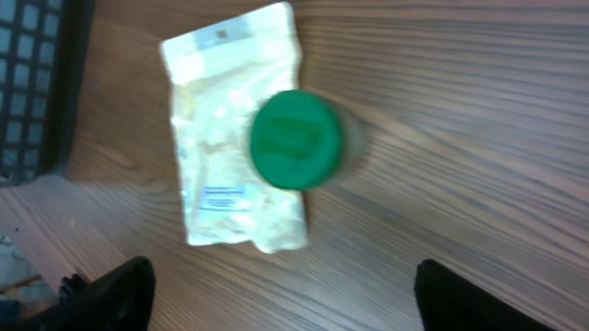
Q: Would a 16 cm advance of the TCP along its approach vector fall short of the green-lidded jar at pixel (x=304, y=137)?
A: No
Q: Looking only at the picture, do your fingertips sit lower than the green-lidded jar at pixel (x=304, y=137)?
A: Yes
